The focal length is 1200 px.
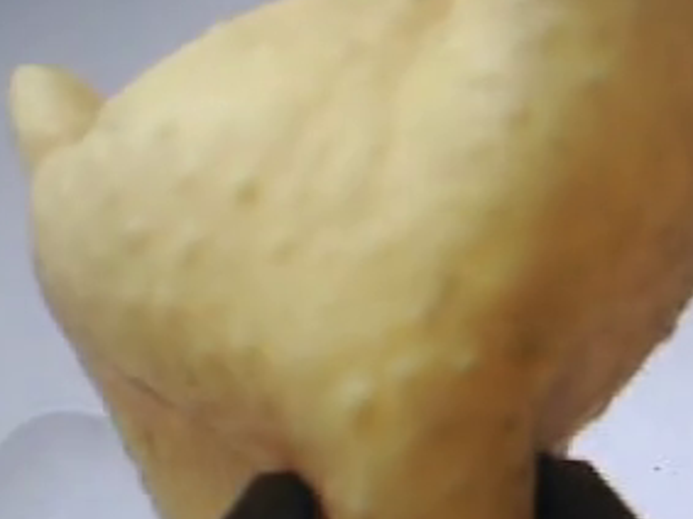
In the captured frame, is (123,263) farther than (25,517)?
No

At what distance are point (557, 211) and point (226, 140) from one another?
28 millimetres

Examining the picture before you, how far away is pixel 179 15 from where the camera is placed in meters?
0.621

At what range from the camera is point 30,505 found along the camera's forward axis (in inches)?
18.66

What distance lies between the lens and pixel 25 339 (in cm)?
53.7

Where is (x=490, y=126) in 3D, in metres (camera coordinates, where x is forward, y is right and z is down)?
(0.083, 0.010, -0.009)

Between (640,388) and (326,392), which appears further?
(640,388)

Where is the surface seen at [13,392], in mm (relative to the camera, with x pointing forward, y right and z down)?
(519, -141, 57)

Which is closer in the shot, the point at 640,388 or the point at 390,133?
the point at 390,133

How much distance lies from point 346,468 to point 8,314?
19.27 inches

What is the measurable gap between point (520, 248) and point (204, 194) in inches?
1.04

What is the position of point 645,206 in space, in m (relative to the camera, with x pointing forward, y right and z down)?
(0.085, 0.021, -0.004)

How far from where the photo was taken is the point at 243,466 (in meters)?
0.109

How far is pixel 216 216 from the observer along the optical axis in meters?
0.094

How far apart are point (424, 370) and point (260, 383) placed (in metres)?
0.015

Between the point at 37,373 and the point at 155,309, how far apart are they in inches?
17.23

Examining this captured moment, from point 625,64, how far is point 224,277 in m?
0.034

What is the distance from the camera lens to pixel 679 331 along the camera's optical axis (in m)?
0.375

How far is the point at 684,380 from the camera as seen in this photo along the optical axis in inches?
14.35

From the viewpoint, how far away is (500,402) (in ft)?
0.278

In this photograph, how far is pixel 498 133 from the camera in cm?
8.3
